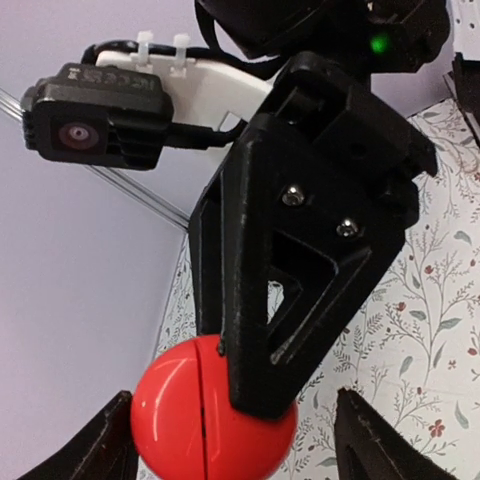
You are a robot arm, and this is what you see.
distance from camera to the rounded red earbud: 3.1 inches
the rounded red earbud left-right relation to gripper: left
